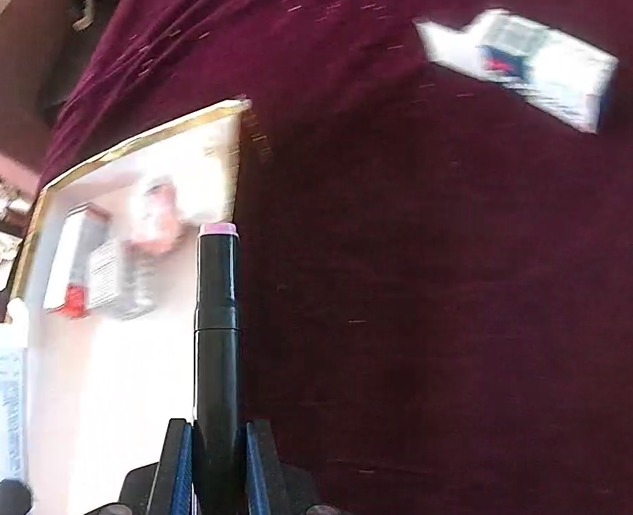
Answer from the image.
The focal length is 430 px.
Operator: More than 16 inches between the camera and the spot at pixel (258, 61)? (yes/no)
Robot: No
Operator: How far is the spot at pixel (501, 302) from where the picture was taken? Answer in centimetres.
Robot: 18.5 centimetres
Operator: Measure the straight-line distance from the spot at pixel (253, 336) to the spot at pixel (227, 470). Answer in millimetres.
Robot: 131 millimetres
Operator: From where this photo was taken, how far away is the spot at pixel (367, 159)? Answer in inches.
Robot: 9.6 inches
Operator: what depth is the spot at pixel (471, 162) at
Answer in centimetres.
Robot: 21.5 centimetres
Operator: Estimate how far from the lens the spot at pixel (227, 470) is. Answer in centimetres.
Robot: 10.0 centimetres
